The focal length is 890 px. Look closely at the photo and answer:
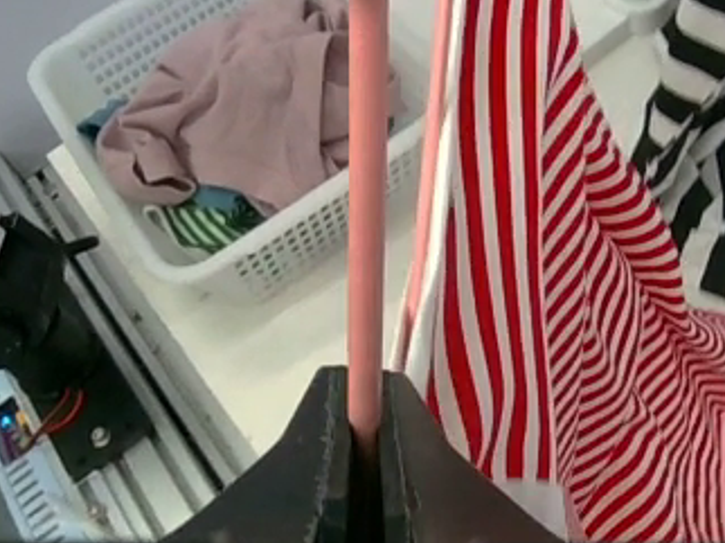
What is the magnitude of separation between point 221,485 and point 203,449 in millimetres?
34

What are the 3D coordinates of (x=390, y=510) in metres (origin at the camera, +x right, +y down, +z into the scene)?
(0.003, 0.024, 0.088)

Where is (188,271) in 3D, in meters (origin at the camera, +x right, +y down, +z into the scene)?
(-0.117, 0.000, 0.595)

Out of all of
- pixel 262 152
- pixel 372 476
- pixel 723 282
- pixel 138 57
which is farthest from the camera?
pixel 138 57

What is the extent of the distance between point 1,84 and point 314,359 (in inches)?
17.91

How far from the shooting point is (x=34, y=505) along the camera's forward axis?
2.108 ft

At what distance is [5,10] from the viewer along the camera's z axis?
0.826 m

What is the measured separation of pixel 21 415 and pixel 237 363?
0.180 meters

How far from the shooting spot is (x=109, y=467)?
2.128 ft

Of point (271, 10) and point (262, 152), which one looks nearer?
point (262, 152)

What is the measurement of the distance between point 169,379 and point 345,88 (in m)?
0.262

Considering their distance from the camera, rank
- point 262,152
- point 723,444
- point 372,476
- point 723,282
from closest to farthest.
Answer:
point 372,476 → point 723,444 → point 723,282 → point 262,152

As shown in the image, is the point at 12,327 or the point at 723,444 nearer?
the point at 723,444

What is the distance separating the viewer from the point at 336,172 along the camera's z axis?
67.3 centimetres

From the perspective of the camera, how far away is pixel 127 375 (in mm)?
695

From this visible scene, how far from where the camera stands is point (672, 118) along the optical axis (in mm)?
535

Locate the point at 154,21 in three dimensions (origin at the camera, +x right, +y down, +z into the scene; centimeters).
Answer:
(-19.5, -23.4, 82.7)

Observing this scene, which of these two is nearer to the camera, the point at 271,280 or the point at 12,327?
the point at 12,327

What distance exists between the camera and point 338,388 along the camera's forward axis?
0.423 ft

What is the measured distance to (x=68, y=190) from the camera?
852mm

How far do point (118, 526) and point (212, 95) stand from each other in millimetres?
318

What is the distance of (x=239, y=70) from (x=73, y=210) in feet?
0.897

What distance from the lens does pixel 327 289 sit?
0.692 metres
